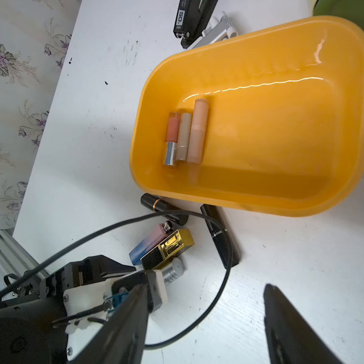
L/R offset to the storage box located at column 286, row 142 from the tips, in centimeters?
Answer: Lining my fingers up with the storage box located at column 286, row 142 takes a sideways move of 9.5 centimeters to the right.
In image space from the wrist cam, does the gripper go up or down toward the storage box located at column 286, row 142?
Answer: In the camera picture, the jaws need to travel toward the storage box located at column 286, row 142 by going up.
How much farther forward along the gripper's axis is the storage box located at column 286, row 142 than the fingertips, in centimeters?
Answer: Ignoring sideways offset, the storage box located at column 286, row 142 is ahead of the fingertips along the tool axis by 16.3 centimeters.
